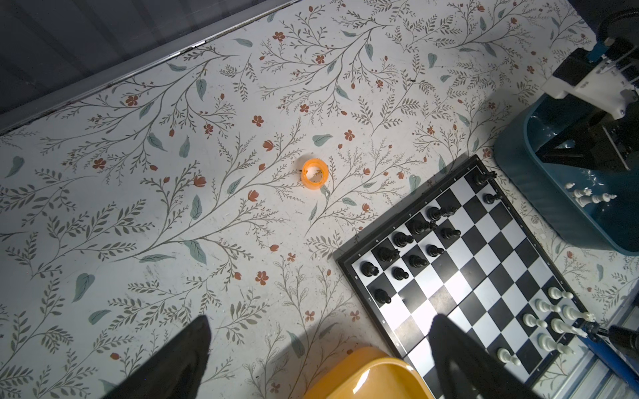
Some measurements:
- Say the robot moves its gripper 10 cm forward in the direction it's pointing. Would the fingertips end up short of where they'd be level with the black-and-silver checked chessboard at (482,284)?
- Yep.
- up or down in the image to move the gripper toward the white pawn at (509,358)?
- Down.
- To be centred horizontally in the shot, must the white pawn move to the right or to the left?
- Left.
